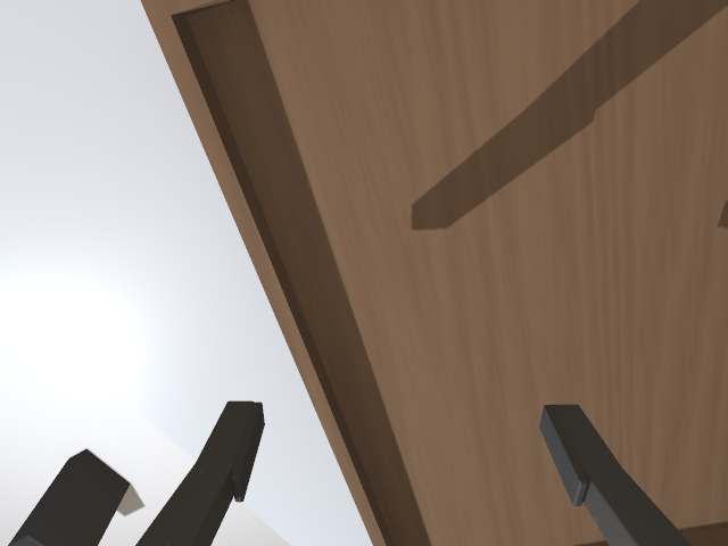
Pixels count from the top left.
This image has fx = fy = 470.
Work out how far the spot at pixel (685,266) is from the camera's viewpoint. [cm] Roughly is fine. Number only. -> 17
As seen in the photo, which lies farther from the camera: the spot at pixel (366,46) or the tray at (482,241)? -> tray at (482,241)
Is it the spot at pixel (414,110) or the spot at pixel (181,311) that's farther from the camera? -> spot at pixel (181,311)
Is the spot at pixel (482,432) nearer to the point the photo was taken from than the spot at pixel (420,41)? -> No
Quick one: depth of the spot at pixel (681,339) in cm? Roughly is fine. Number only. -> 19
